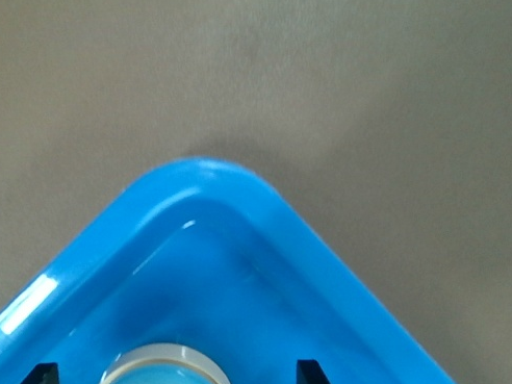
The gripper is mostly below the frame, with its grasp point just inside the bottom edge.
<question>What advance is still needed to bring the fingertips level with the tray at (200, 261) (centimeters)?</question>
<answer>Around 1.3cm to go.</answer>
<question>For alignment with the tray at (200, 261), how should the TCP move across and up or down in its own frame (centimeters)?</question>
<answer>Move 0.9cm to the right and 4.2cm up.</answer>
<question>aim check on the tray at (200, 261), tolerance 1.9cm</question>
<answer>nope</answer>
